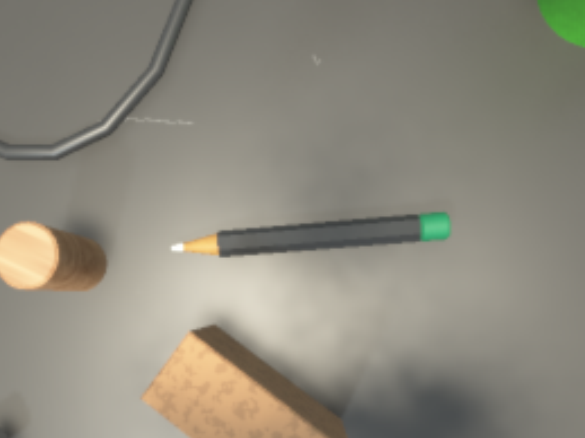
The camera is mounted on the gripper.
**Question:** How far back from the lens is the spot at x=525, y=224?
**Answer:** It's roughly 24.9 centimeters from the lens.

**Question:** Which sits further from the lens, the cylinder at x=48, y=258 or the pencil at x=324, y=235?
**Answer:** The pencil is further.

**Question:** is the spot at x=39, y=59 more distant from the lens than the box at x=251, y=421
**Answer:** yes

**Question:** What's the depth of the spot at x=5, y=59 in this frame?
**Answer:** Estimated at 26.0 centimeters.

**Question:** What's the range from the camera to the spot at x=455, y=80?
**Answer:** The spot at x=455, y=80 sits about 25.6 centimeters away.

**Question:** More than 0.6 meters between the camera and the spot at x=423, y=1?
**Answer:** no

